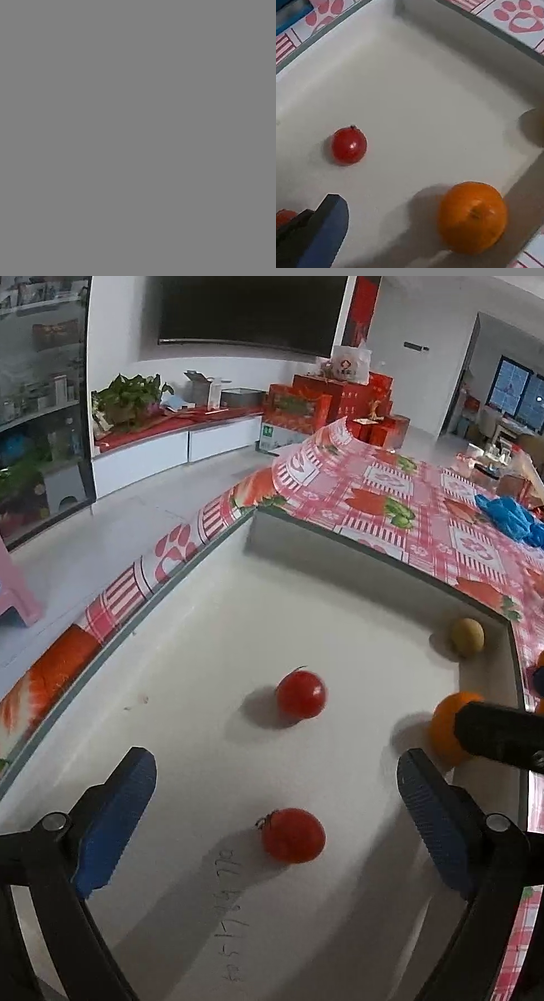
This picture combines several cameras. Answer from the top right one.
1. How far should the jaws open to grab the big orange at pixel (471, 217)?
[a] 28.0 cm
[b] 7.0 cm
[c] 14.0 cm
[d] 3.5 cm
d
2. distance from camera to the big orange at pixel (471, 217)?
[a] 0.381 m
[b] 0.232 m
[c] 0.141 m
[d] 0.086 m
c
